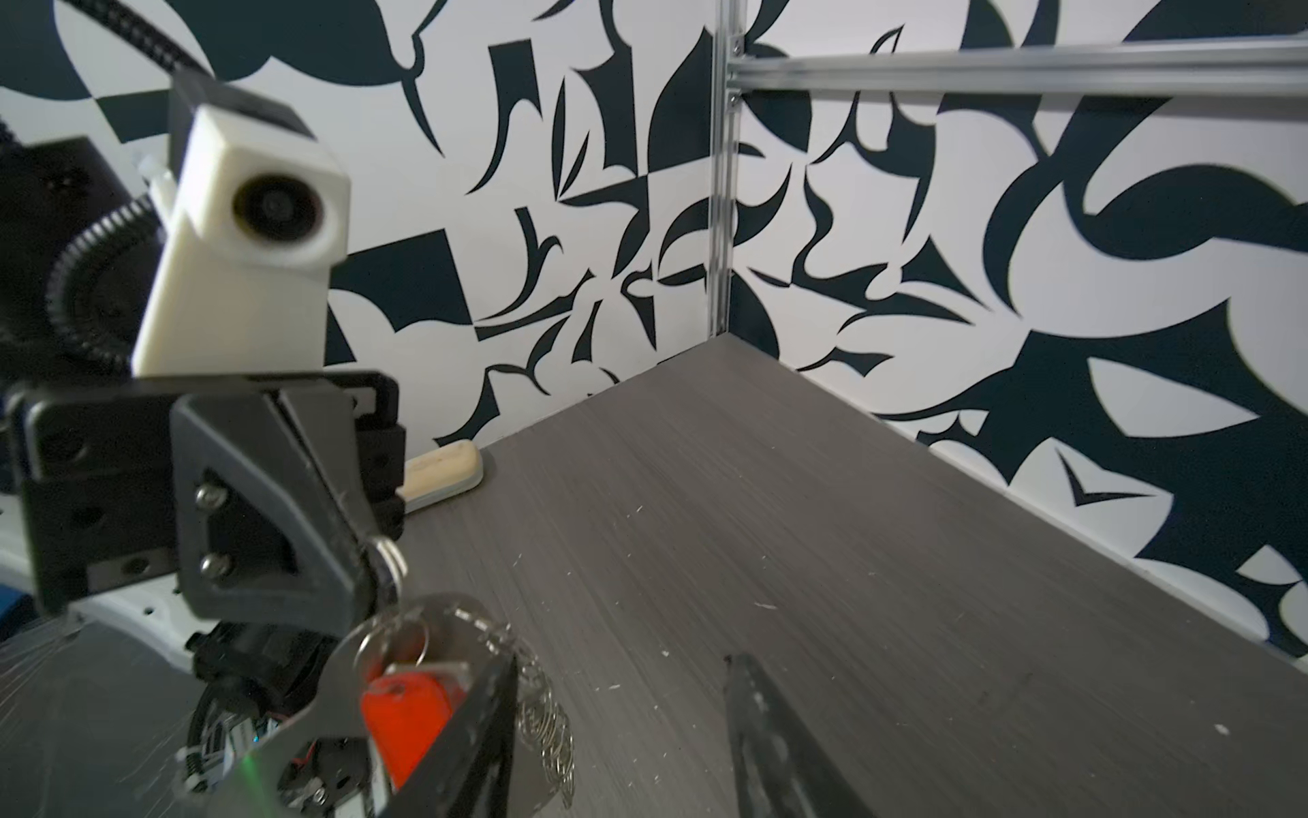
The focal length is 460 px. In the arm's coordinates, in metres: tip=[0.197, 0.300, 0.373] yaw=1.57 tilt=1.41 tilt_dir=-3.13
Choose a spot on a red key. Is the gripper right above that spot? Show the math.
Red key: at (407, 714)
Where the gripper would land: below the image
Gap right in the image ~ -0.046 m
Gap up in the image ~ -0.002 m
Image right, in the arm's axes = (cos(yaw), sin(yaw)) = (cos(1.57), sin(1.57)) = (0.001, 1.000)
Image up, in the arm's axes = (-sin(yaw), cos(yaw)) = (-1.000, 0.001)
Move = gap right * image right + gap up * image up = -0.046 * (0.001, 1.000) + (-0.002) * (-1.000, 0.001) = (0.002, -0.046) m
Goal = tip + move = (0.197, 0.300) + (0.002, -0.046) = (0.199, 0.254) m
Length of the move = sqrt(0.002**2 + (-0.046)**2) = 0.046 m
Lined up (within 0.02 m)? 0.046 >= 0.02, so no
